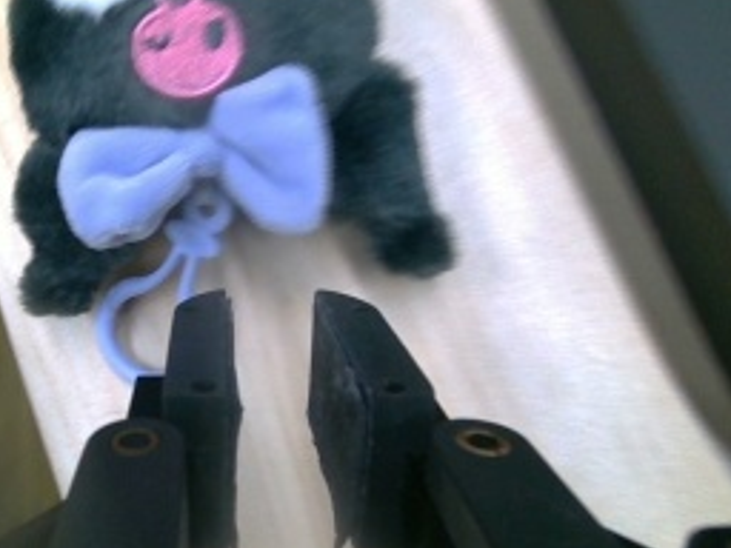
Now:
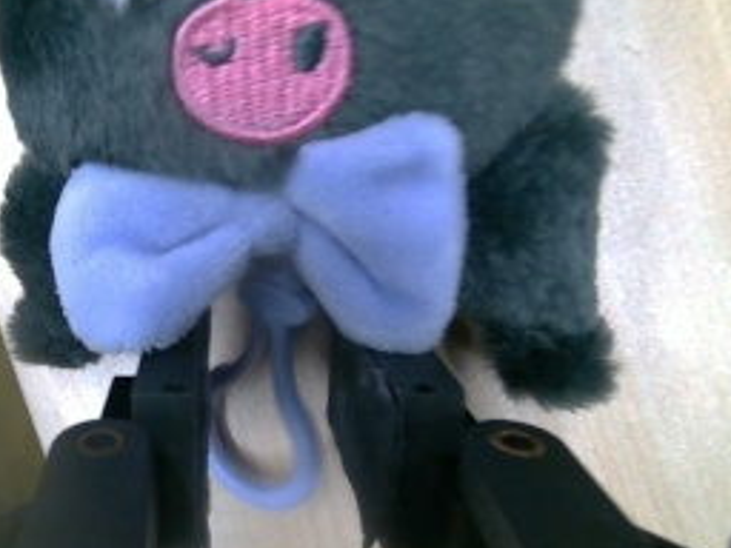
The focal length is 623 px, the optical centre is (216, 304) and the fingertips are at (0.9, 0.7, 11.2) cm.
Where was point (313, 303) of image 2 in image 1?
[232, 208]
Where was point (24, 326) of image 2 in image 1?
[31, 283]
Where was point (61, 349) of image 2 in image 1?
[62, 293]
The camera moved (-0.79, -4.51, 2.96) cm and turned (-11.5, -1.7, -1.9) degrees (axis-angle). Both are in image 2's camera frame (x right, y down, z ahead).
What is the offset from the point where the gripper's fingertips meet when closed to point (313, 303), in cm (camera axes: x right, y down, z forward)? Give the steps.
Same point in image 1: (232, 208)
Lens distortion: small
Corrected for the turn = (232, 208) rotated by (11.5, 1.7, 1.9) degrees = (257, 75)
Shift in y = 75 - 303 = -228 px
Pixels from centre = 75 - 304 = -229 px
Depth = (focal length * move down - pixels from centre * move ahead) / shift = (623 * (-4.51) - (-229) * 2.96) / (-228) = (-2809.73 - (-677.84)) / (-228) = -2131.89 / (-228) = 9.4 cm
Right of the camera = (x - centre x) * depth / focal length = (313 - 216) * 9.4 / 623 = 1.5 cm
Down from the camera = (y - centre y) * depth / focal length = (303 - 304) * 9.4 / 623 = 0.0 cm
From the fingertips = (right, down, depth) - fingertips = (1.5, 0.0, 9.4) - (0.9, 0.7, 11.2) = (0.6, -0.7, -1.8) cm
Is that point where the fingertips would close? maybe
